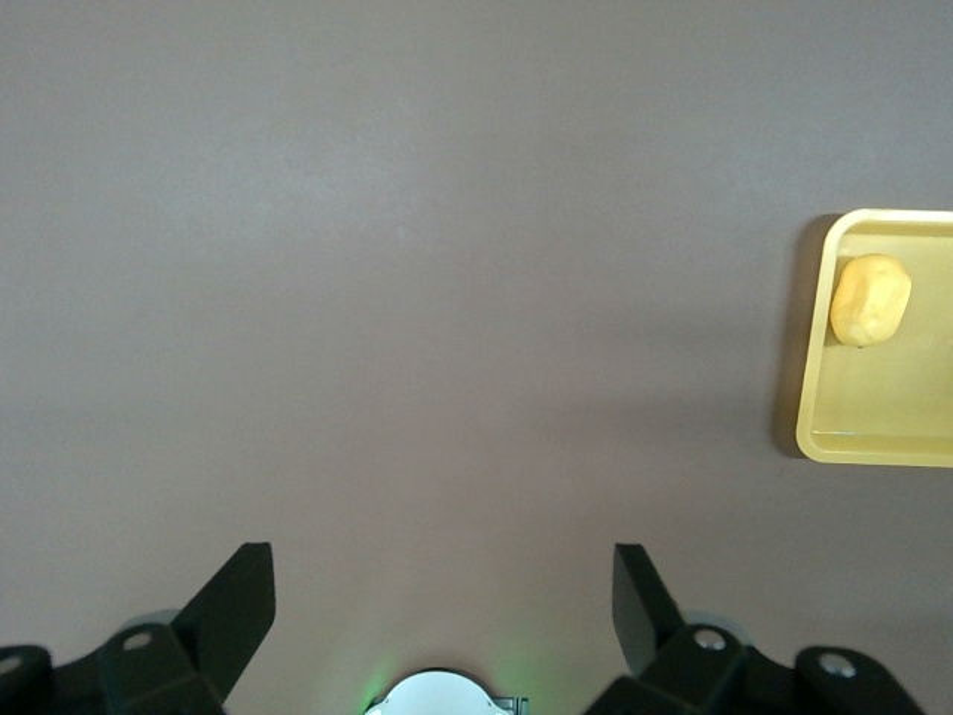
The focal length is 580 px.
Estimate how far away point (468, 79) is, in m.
0.568
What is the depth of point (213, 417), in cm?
64.8
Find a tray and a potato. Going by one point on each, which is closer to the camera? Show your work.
Tray: at (895, 410), depth ~ 62.2 cm
Potato: at (870, 298), depth ~ 55.6 cm
Compare the depths: 55.6 < 62.2
Answer: potato
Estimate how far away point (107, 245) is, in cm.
61.3
